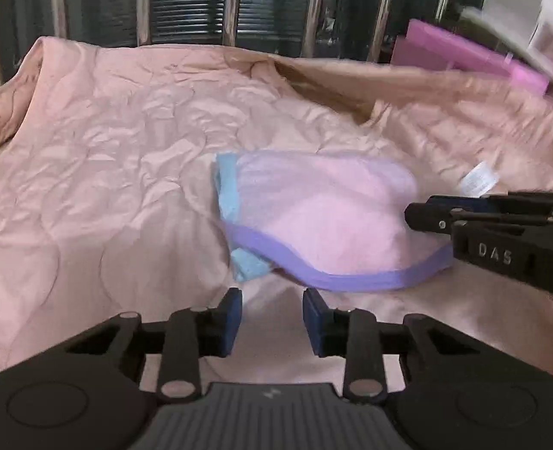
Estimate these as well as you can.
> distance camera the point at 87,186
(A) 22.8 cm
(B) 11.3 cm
(A) 22.8 cm
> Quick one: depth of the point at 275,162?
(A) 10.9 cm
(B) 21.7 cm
(B) 21.7 cm
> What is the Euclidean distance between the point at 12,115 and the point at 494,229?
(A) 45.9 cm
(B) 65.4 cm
(A) 45.9 cm
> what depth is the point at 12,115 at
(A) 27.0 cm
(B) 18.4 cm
(A) 27.0 cm
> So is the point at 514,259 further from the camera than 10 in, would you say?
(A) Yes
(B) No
(B) No
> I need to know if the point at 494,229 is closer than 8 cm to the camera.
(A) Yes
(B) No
(B) No
